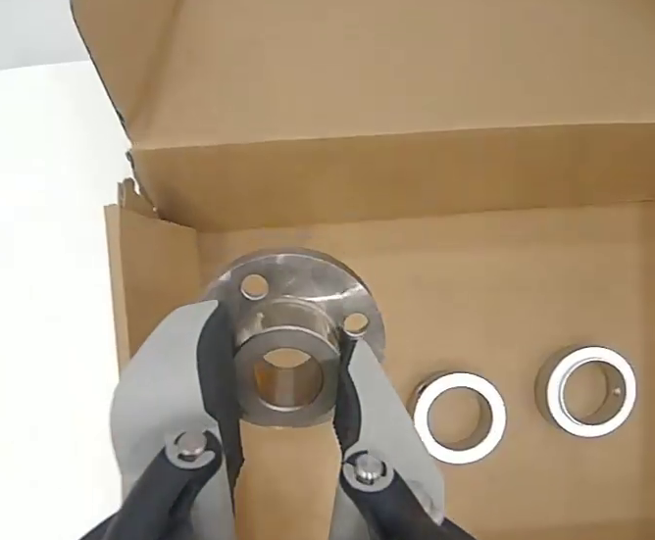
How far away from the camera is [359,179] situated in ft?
0.783

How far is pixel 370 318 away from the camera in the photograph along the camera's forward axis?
0.133 metres

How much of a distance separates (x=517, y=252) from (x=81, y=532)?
30.5 cm

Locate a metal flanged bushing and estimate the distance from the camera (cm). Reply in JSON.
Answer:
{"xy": [298, 319], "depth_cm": 12.2}

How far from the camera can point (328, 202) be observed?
254mm

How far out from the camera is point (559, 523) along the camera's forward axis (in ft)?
0.851

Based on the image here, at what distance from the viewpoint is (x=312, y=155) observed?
0.221 m

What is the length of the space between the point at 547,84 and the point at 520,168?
0.121 feet

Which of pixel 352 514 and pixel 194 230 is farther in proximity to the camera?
pixel 194 230

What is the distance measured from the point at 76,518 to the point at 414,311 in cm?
23.8

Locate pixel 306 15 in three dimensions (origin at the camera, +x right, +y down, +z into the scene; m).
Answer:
(-0.013, -0.146, 0.295)

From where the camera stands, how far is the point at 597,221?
28.0cm

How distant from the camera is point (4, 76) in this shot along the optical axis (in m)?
0.270

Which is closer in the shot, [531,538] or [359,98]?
[359,98]

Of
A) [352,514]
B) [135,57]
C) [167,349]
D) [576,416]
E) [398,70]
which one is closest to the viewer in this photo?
[352,514]

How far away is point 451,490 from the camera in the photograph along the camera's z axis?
25.7cm

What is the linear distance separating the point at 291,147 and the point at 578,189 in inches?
6.07

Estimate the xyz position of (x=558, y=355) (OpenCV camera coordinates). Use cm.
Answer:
(12.7, 4.7, 26.5)
